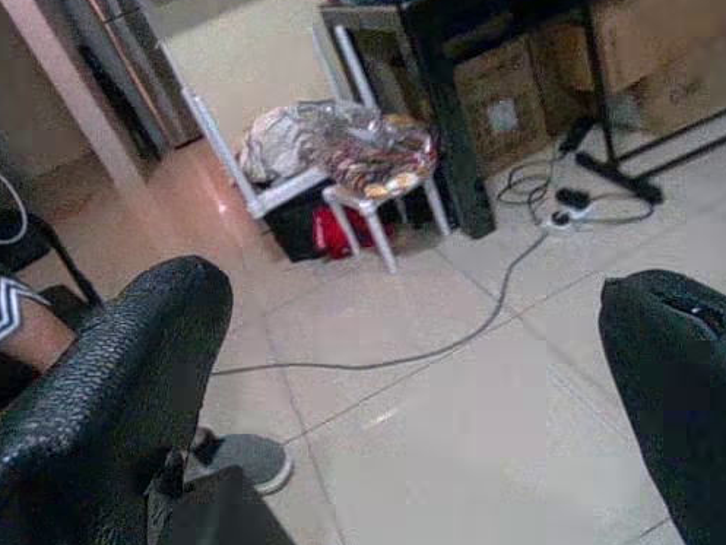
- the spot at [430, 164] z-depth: 1.58 m
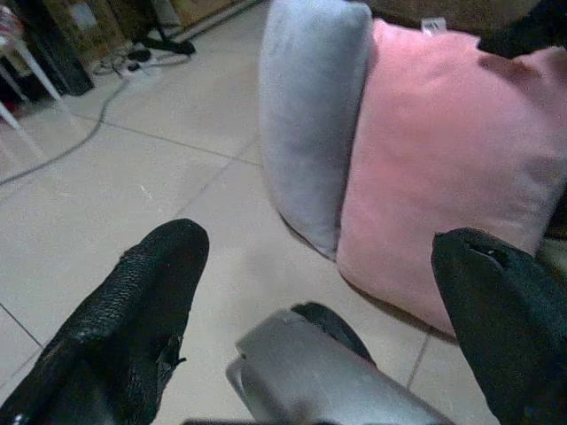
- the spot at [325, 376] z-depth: 0.19 m
